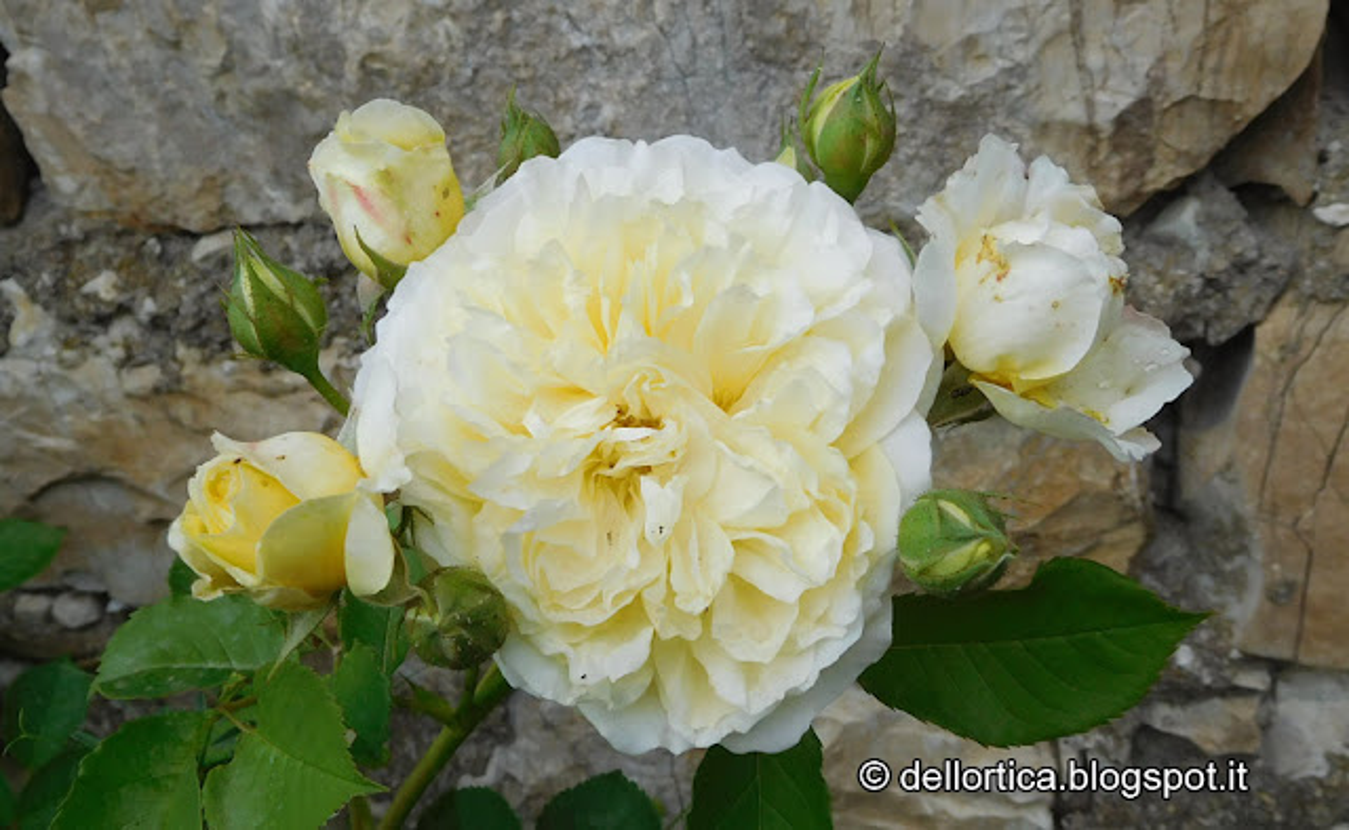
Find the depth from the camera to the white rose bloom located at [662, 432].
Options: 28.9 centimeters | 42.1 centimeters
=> 28.9 centimeters
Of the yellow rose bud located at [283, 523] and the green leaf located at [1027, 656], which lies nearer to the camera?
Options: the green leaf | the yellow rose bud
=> the yellow rose bud
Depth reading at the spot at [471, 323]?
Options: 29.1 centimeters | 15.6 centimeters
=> 29.1 centimeters
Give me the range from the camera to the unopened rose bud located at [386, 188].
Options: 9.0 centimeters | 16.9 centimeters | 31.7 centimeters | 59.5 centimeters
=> 31.7 centimeters
